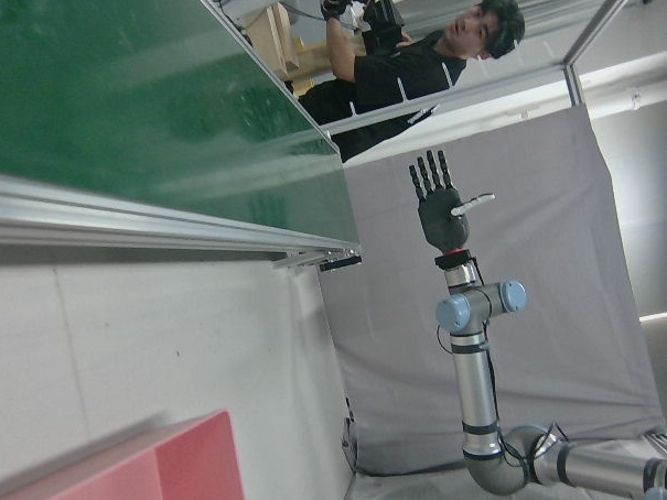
(1) hey which is further back, point x=427, y=424 or point x=281, y=442
Solution: point x=427, y=424
(2) depth of point x=157, y=108
Answer in m.
Solution: 0.39 metres
(3) How far apart are point x=157, y=108 and point x=427, y=424 in real space, point to point? Answer in m.
Solution: 1.48 metres
(4) Which is farther from the spot the photo was taken from, point x=452, y=196 or point x=604, y=245?
Solution: point x=604, y=245
(5) How far away from the viewer does point x=351, y=274 sit? Answer in m.
Solution: 1.68 metres
